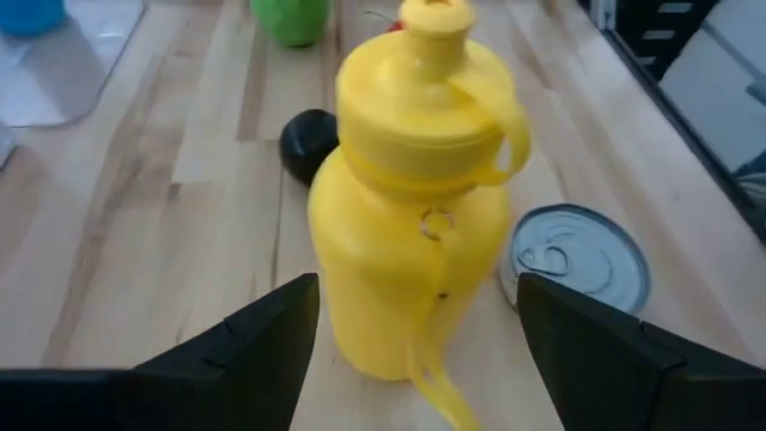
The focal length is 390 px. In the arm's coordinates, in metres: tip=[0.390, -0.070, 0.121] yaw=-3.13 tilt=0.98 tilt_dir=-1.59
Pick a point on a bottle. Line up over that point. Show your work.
Bottle: pixel (407, 228)
Where the gripper would land: (393, 394)
Offset right in the image ≈ -0.004 m
Offset up in the image ≈ 0.017 m
Image right, in the arm's axes = (cos(yaw), sin(yaw)) = (cos(-3.13), sin(-3.13)) = (-1.000, -0.012)
Image up, in the arm's axes = (-sin(yaw), cos(yaw)) = (0.012, -1.000)
Move = offset right × image right + offset up × image up = -0.004 × (-1.000, -0.012) + 0.017 × (0.012, -1.000) = (0.004, -0.017) m
Goal = tip + move = (0.390, -0.070) + (0.004, -0.017) = (0.394, -0.087) m
Length of the move = √(0.004² + (-0.017)²) = 0.017 m
Already lined up (within 0.02 m)? 0.017 < 0.02, so yes
